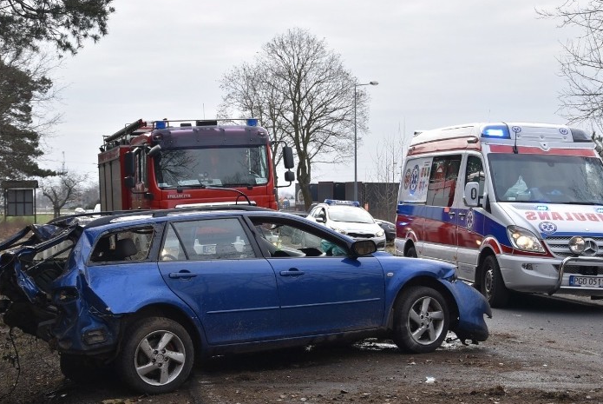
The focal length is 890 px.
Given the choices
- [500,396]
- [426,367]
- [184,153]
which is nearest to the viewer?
[500,396]

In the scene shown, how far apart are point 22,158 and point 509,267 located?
3494 cm

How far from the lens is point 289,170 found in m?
17.6

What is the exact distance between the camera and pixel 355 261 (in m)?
8.33

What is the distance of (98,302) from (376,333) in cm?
273

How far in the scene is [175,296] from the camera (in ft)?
23.9

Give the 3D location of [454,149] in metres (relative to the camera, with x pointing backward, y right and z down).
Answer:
(-14.85, 2.55, -0.87)

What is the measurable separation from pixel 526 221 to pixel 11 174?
34088mm

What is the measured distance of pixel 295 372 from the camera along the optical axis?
307 inches

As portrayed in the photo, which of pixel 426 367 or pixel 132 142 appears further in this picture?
pixel 132 142

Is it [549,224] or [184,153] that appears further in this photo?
[184,153]

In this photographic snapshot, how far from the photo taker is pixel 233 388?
7154 mm

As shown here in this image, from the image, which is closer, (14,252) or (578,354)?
(14,252)

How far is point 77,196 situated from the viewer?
74473 millimetres

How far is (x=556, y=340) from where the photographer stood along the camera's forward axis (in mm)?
9983

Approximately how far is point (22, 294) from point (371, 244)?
314 cm

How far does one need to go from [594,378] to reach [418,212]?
905 centimetres

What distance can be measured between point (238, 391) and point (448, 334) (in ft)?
11.8

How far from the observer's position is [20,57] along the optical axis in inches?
716

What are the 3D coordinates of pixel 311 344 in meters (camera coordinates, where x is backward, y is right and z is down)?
(-8.06, 0.09, 1.29)

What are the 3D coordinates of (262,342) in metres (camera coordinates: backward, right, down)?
(-7.70, -0.34, 1.22)

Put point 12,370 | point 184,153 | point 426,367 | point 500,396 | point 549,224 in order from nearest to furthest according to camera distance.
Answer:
1. point 500,396
2. point 426,367
3. point 12,370
4. point 549,224
5. point 184,153

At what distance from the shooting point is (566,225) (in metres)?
12.5
